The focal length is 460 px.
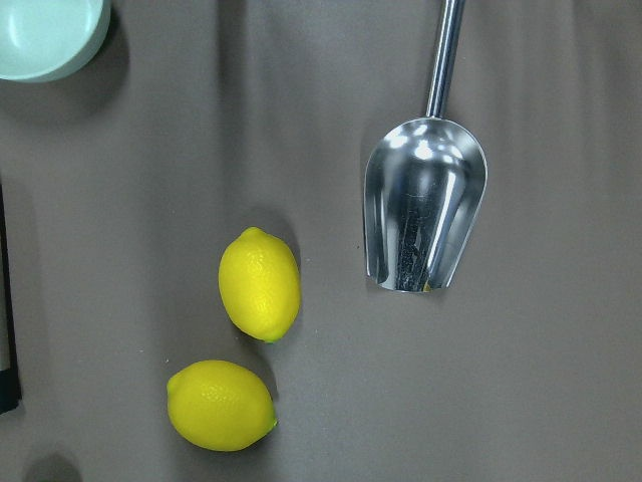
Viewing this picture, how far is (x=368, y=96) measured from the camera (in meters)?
0.407

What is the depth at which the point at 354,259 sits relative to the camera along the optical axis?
1.349 feet

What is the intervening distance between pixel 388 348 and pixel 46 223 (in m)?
0.322

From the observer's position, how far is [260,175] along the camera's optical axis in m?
0.408

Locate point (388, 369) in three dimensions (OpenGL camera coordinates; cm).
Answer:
(5.9, -11.6, -41.4)

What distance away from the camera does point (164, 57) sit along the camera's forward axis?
0.405m

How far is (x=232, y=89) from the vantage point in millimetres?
406

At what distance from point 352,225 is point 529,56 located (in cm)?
21.4

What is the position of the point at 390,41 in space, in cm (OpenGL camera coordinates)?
(6.0, 17.3, -40.6)

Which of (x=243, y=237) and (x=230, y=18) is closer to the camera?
(x=243, y=237)

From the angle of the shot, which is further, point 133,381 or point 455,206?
point 133,381

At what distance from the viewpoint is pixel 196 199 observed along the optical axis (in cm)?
40.9

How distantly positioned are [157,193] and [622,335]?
43.3 cm

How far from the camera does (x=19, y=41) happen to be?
0.392 metres

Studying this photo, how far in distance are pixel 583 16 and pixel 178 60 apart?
0.358 meters

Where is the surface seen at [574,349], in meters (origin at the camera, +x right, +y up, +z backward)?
(0.226, -0.099, -0.415)

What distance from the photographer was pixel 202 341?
411 millimetres

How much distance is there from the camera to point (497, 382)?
0.415m

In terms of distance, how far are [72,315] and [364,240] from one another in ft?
0.875

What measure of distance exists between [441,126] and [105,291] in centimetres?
31.8

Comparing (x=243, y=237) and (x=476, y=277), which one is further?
(x=476, y=277)
